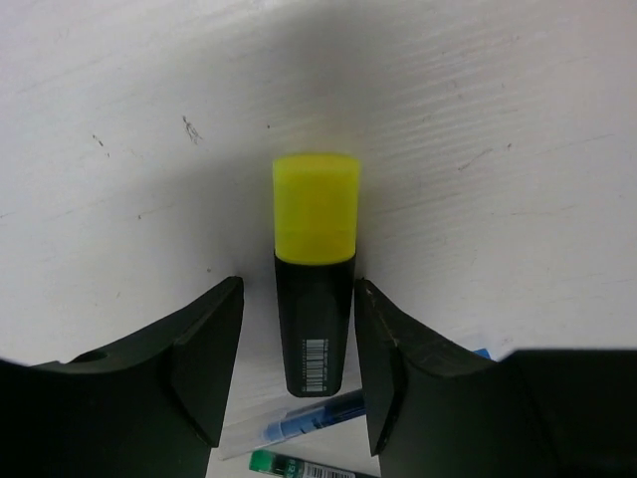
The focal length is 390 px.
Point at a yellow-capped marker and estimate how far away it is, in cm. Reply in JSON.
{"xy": [315, 184], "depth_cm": 11.6}
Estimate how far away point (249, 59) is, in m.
0.11
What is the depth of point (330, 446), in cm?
20.7
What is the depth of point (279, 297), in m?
0.14
